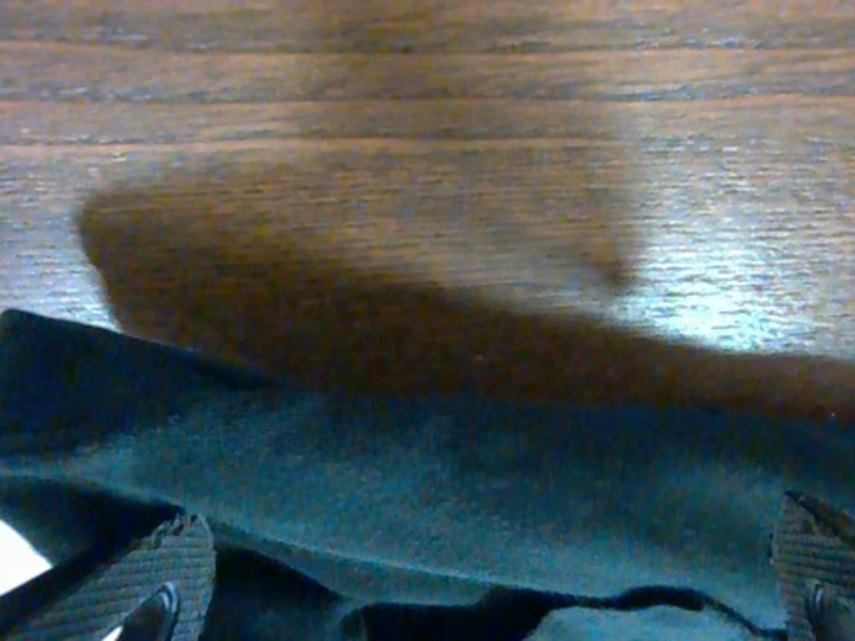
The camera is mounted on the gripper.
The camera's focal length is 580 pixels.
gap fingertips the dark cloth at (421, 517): 1.1 inches
